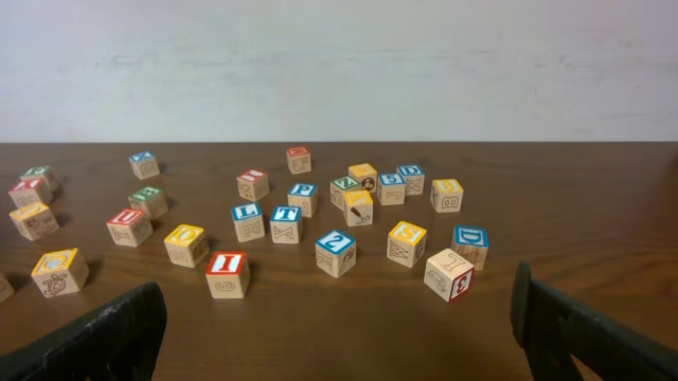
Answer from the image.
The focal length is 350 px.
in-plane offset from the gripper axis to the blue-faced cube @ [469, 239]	Right by 13.1cm and down by 11.5cm.
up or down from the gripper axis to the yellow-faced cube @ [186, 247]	Down.
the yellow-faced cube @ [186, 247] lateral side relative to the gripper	Left.
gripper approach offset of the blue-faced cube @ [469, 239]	21.5cm.
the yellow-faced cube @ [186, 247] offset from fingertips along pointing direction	20.9cm.
